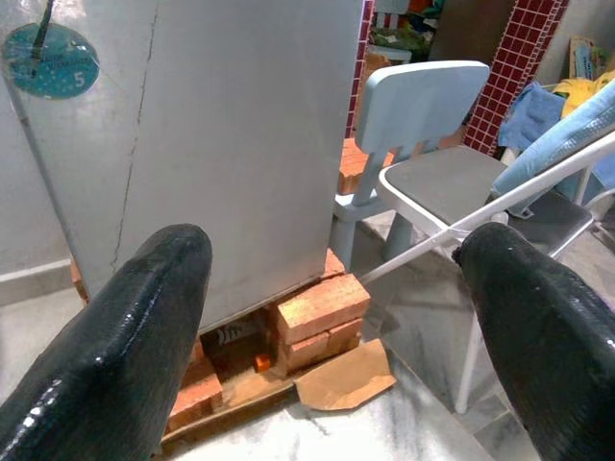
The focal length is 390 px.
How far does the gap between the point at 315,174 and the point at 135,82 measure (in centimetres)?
34.5

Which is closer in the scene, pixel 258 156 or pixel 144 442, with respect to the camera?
pixel 144 442

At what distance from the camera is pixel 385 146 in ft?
2.892

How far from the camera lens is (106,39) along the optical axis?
40.4 cm

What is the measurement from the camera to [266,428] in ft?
2.711

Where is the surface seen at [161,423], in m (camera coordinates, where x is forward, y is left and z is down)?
(0.076, 0.029, 0.039)

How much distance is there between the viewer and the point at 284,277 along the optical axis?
80.8cm

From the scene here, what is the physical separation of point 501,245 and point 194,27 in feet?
1.515

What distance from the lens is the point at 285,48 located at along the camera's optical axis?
52.9cm

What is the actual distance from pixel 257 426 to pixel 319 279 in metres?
0.340

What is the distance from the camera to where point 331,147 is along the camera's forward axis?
2.276 feet

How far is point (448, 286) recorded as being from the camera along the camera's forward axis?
1.200 metres

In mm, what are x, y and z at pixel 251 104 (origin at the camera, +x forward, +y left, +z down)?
(543, 79, -172)

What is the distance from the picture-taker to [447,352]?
1.015 metres

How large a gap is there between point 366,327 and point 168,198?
2.267ft

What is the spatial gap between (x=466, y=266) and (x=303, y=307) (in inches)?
29.58

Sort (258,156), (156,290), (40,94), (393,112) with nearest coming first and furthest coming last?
(156,290) → (40,94) → (258,156) → (393,112)

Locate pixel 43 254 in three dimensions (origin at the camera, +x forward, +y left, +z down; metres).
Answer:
(0.976, 0.665, 0.067)

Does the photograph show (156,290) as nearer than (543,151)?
Yes

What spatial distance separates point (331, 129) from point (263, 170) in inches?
5.65

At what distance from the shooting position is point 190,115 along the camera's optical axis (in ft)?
1.640

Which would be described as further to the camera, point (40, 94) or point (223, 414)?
point (223, 414)

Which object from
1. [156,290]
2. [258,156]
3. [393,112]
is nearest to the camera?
[156,290]
